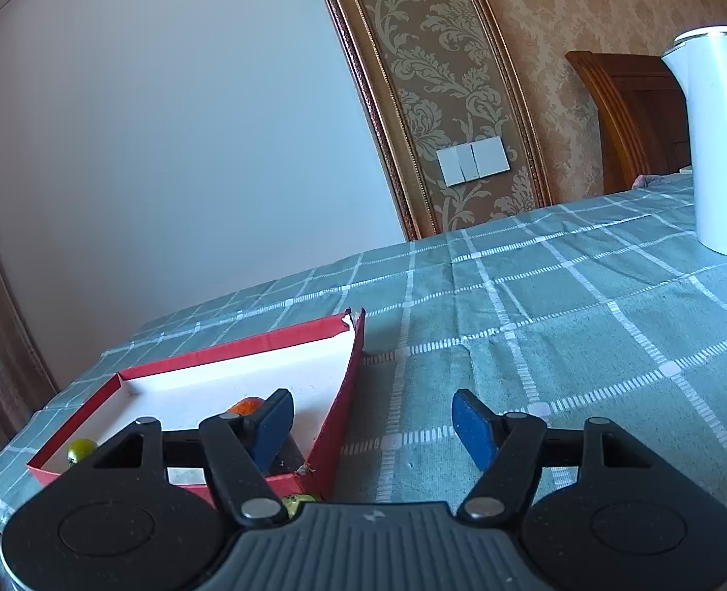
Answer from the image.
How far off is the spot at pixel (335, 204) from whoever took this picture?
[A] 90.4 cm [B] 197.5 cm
[A]

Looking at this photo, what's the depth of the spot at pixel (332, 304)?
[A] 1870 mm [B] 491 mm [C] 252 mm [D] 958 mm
[B]

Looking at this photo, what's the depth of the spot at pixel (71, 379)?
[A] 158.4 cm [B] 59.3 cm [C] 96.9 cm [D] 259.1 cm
[C]

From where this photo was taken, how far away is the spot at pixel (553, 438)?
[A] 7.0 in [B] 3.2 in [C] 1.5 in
[B]

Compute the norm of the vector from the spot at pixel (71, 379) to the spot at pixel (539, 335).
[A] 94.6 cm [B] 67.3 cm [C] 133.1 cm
[C]

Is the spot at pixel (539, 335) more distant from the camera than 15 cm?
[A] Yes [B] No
[A]

